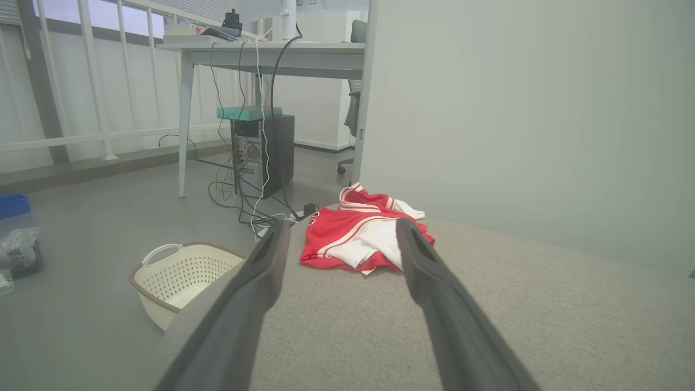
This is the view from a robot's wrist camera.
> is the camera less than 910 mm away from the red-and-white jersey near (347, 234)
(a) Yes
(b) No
a
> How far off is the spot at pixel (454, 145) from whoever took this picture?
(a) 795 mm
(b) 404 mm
a
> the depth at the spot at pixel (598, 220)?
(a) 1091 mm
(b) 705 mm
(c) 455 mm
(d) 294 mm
b
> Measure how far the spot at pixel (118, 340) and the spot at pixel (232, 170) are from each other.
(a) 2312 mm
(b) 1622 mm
b
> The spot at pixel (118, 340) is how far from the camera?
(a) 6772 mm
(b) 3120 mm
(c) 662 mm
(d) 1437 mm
c
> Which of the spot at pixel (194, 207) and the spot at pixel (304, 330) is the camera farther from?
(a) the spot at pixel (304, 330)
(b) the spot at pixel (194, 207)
b
